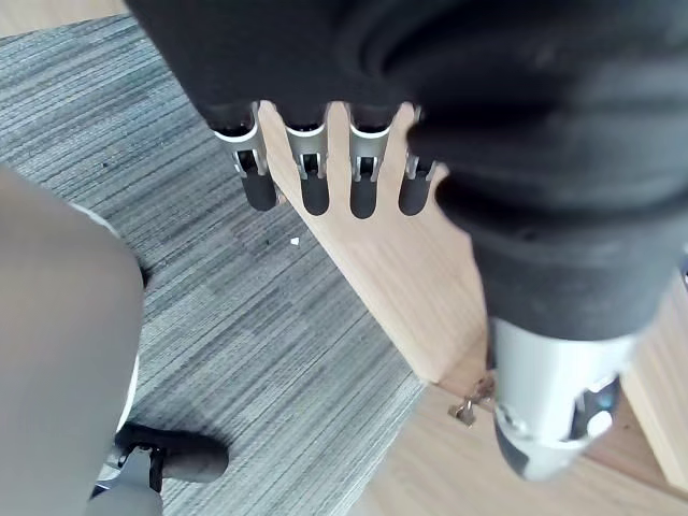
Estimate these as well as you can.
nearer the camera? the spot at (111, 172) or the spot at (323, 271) the spot at (111, 172)
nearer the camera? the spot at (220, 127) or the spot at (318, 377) the spot at (220, 127)
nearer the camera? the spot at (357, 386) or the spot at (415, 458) the spot at (415, 458)
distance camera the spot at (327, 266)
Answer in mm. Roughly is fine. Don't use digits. six hundred fifty-seven millimetres
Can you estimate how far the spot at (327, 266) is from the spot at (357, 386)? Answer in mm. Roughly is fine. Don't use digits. two hundred fifty-nine millimetres
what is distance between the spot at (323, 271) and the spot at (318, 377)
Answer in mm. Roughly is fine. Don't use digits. two hundred ten millimetres
